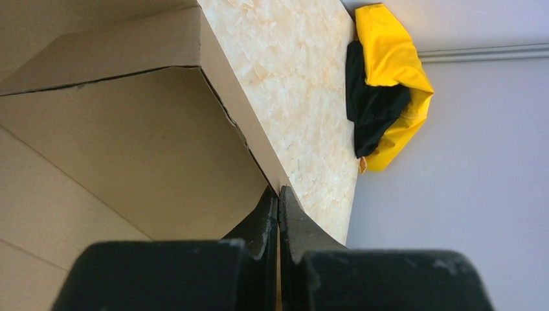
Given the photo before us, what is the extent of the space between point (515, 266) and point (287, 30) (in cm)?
78.8

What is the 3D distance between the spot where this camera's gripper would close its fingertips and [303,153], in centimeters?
42.0

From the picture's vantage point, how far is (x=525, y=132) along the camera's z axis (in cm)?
70.9

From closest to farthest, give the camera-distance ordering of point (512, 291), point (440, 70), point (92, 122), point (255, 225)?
point (255, 225)
point (92, 122)
point (512, 291)
point (440, 70)

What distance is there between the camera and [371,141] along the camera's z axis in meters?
0.788

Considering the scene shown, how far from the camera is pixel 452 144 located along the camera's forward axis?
794 mm

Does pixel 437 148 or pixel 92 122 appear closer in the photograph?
pixel 92 122

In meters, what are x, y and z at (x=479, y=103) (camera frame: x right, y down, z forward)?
(0.556, -0.143, 0.768)

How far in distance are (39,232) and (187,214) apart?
0.109 metres

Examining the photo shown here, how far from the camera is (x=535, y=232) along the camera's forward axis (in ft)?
2.227

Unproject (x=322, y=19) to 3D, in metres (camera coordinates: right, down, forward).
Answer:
(0.087, -0.273, 0.557)

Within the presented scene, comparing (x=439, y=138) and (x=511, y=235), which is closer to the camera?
(x=511, y=235)

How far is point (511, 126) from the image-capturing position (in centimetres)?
72.5

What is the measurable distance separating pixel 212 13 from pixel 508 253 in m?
0.867

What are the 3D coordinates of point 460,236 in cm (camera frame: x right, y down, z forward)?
(50.0, 22.3, 76.2)

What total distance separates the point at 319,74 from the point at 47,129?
483 mm

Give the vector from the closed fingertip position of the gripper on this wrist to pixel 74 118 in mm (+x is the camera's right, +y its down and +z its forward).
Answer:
(-132, -43, 30)

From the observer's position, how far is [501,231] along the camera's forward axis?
71.5cm

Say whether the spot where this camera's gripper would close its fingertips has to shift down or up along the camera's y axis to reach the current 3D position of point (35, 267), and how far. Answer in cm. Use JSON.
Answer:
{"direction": "down", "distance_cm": 6.7}

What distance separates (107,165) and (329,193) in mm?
567

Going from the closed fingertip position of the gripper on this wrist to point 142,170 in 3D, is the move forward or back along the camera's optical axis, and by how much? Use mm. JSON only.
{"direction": "forward", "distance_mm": 57}

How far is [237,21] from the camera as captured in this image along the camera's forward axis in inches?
14.54

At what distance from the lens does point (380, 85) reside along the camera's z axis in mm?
704

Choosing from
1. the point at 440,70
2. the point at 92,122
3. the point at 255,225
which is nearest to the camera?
the point at 255,225

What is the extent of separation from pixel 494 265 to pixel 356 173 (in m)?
0.417

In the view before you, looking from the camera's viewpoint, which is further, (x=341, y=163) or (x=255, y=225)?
(x=341, y=163)

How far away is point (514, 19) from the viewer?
62.3 cm
